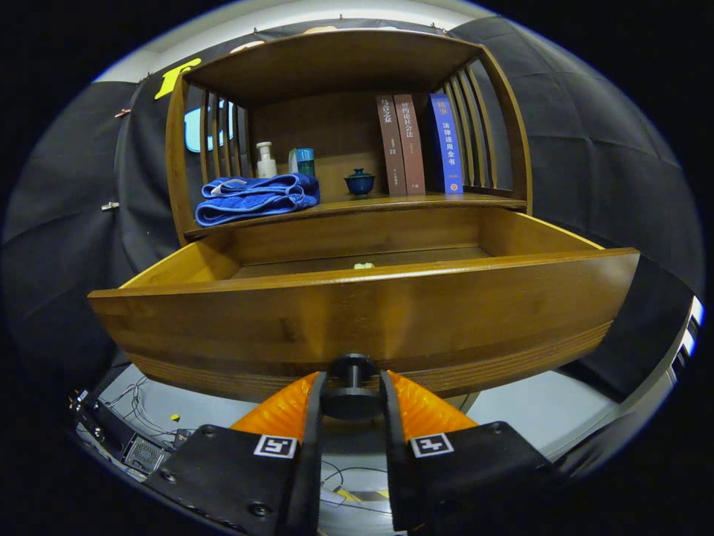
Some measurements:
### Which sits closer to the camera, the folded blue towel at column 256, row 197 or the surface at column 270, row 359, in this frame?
the surface at column 270, row 359

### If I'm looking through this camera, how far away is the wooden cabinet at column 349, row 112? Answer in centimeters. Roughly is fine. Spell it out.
fifty-two centimetres

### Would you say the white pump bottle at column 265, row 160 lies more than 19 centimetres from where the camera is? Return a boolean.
true

